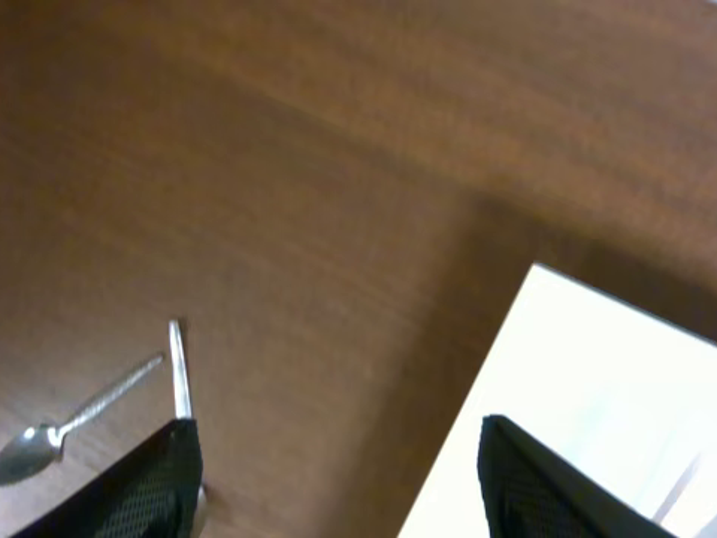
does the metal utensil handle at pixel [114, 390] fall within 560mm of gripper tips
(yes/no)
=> yes
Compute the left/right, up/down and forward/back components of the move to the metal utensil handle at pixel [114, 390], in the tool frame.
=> left: 150mm; down: 137mm; forward: 177mm
